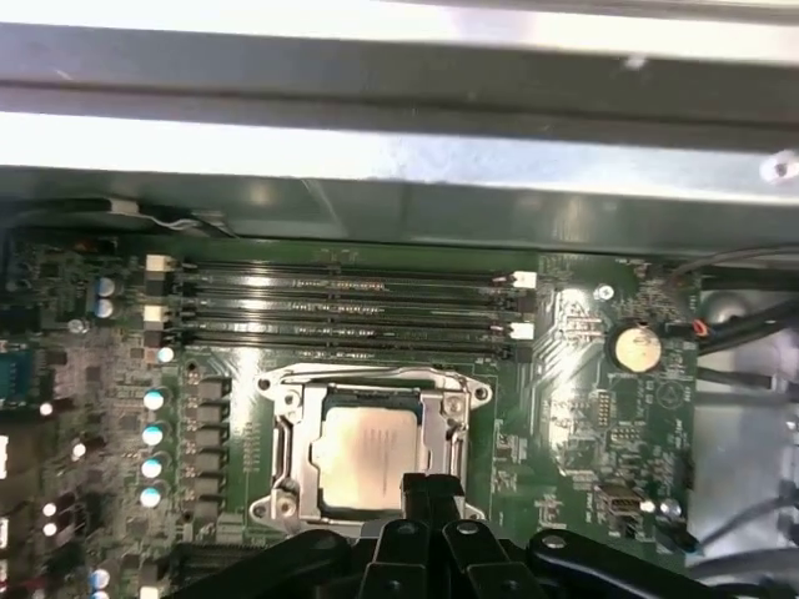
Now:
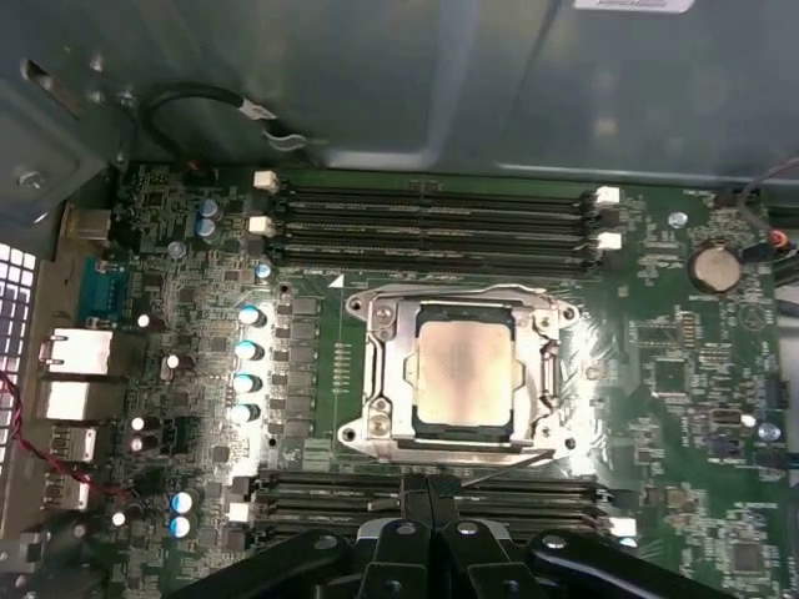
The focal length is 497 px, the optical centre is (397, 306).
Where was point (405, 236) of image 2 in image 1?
[313, 313]
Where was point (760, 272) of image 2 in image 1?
[685, 348]
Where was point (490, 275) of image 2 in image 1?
[401, 353]
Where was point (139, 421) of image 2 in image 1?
[50, 507]
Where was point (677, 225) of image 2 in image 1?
[602, 299]
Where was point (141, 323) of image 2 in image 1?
[45, 412]
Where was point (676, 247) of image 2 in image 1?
[599, 322]
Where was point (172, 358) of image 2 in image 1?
[80, 445]
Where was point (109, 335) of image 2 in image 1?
[6, 440]
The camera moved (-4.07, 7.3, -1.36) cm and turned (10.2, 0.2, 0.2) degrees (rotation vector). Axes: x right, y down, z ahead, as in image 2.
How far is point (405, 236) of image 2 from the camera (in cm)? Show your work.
Match in image 1: (313, 313)
Lens distortion: small
Corrected for the turn = (313, 313) rotated by (-10.2, -0.2, -0.2) degrees = (310, 403)
Disparity in y = 403 − 236 = 167 px
Pixels from centre = 403 − 306 = 97 px
Depth = (focal length × move down − pixels from centre × move ahead) / disparity = (497 × 7.3 − 97 × (-1.36)) / 167 = (3628.1 − (-131.92)) / 167 = 3760.02 / 167 = 22.5 cm
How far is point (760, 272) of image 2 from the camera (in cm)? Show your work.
Match in image 1: (685, 348)
Lens distortion: small
Corrected for the turn = (685, 348) rotated by (-10.2, -0.2, -0.2) degrees = (692, 438)
Disparity in y = 438 − 272 = 166 px
Pixels from centre = 438 − 306 = 132 px
Depth = (focal length × move down − pixels from centre × move ahead) / disparity = (497 × 7.3 − 132 × (-1.36)) / 166 = (3628.1 − (-179.52)) / 166 = 3807.62 / 166 = 22.9 cm
